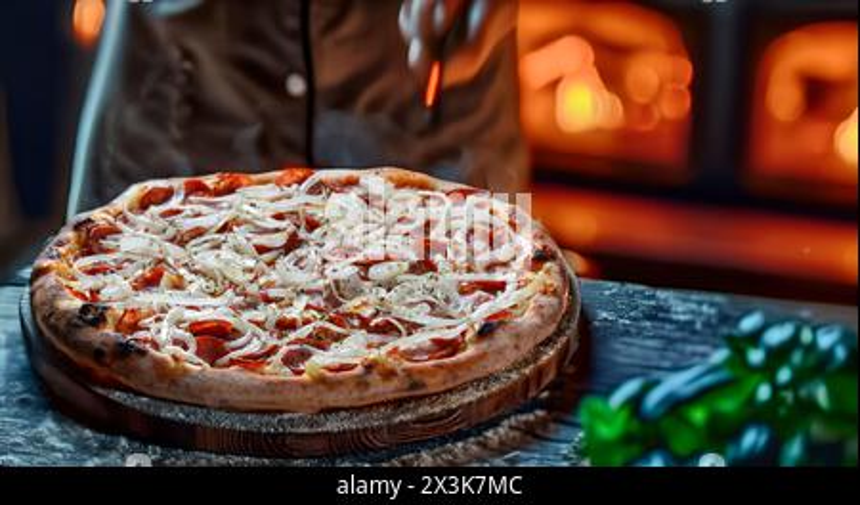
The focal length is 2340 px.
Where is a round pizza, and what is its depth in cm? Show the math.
Pixel: (299, 287)
Edges: (31, 295), (570, 280)
Size in pixels = sqrt((570 - 31)^2 + (295 - 280)^2) = 539 px
True size ≈ 32.6 cm
Distance from the camera = focal length * true size / size in pixels = 2340 * 32.6 / 539 = 141.5 cm
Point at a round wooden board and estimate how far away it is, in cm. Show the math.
Pixel: (301, 425)
Edges: (60, 410), (564, 364)
Size in pixels = sqrt((564 - 60)^2 + (410 - 364)^2) = 506 px
True size ≈ 28.0 cm
Distance from the camera = focal length * true size / size in pixels = 2340 * 28.0 / 506 = 129.5 cm
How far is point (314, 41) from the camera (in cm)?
160.8
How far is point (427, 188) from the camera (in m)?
1.509
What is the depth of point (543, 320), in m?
1.364
